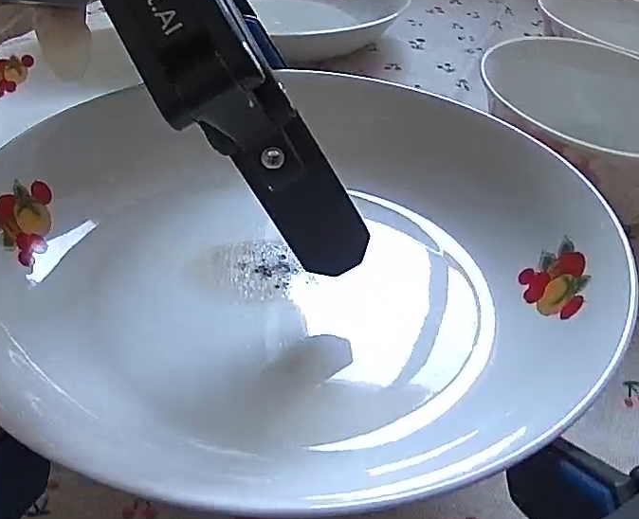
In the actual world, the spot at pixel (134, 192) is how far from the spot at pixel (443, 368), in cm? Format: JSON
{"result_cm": 9.8}

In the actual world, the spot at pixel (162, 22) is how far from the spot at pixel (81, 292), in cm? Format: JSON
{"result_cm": 7.3}

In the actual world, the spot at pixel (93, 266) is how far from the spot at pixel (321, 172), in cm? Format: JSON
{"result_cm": 6.6}

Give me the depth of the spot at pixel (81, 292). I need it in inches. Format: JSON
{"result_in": 6.5}

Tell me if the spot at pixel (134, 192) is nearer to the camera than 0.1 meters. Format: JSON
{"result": false}

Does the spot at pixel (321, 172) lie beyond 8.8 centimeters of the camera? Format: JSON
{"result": true}

